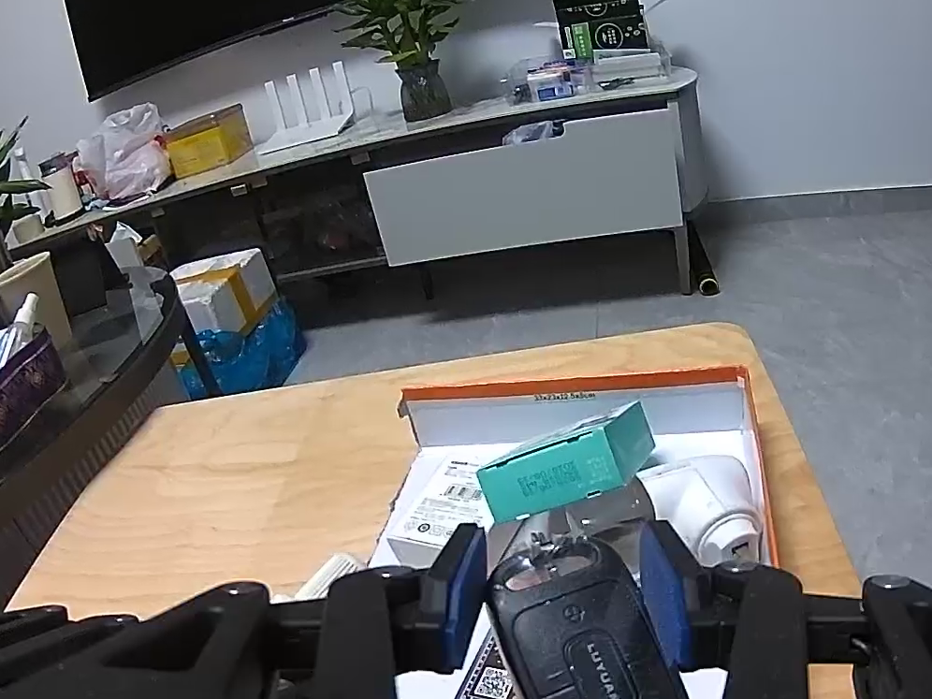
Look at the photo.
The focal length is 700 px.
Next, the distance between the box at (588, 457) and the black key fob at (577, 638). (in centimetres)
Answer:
20.9
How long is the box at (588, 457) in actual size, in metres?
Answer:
0.089
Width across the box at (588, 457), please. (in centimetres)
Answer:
3.3
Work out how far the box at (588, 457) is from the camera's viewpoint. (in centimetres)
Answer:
31.8
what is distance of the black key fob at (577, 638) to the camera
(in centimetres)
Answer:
10.9
